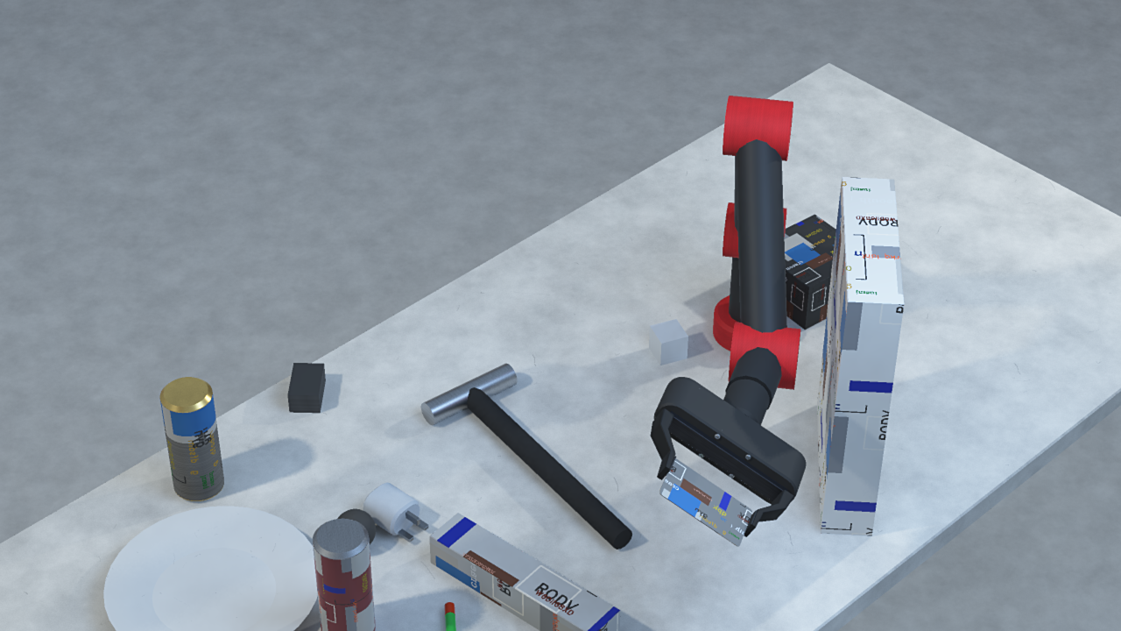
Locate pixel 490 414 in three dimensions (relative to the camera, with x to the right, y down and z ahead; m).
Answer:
(-0.075, 0.107, 2.325)

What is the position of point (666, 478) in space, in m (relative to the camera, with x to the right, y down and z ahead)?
(0.094, 0.144, 1.911)

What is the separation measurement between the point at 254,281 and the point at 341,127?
50.3 cm

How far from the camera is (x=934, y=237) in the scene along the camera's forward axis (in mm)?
2606

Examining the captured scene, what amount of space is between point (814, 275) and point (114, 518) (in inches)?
32.27

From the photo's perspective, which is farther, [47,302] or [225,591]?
[47,302]

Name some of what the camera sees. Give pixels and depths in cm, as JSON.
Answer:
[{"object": "charger", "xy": [393, 510], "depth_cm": 219.9}, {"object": "hammer", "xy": [525, 447], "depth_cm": 228.7}]

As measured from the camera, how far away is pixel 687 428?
77.23 inches

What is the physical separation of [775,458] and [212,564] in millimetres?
598

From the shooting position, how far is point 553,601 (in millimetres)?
2096

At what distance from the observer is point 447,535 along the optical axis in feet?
7.097

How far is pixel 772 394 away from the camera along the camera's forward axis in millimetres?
2049

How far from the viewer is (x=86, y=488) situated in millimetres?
3521

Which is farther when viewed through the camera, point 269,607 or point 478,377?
point 478,377

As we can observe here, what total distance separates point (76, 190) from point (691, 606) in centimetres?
232.1

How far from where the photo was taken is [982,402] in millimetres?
2379

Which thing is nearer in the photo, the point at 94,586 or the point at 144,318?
the point at 94,586

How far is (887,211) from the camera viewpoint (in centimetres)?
213.1
